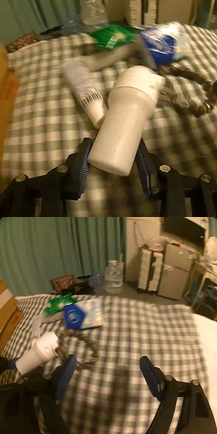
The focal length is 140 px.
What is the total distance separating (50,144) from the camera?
133mm

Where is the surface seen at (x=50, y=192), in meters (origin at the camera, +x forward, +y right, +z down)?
(0.059, -0.030, 0.042)

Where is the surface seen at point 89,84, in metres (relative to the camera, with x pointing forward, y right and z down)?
(0.151, -0.020, -0.025)

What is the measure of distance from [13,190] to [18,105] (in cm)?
13.7

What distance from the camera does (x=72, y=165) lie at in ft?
0.274

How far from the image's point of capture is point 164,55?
0.159 metres

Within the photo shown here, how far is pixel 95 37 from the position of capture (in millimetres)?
179

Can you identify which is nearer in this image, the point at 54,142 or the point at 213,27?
the point at 54,142

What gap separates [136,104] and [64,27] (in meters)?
1.363

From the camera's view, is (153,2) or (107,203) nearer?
(107,203)

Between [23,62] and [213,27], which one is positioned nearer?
[23,62]

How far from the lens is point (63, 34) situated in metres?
1.202

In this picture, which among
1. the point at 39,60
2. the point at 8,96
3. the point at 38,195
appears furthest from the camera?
the point at 39,60

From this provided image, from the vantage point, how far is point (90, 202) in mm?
102

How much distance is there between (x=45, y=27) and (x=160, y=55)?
193.9 cm

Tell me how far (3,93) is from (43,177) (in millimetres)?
122

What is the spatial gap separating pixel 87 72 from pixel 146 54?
7.7 cm

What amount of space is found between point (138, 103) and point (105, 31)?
0.420 feet

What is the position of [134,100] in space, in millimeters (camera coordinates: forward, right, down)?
(109, 20, -6)

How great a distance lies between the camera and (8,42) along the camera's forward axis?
105.1 cm

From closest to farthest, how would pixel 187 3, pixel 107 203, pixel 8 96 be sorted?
pixel 107 203, pixel 8 96, pixel 187 3

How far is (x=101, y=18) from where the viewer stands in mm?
1079

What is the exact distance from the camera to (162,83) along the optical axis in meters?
0.134
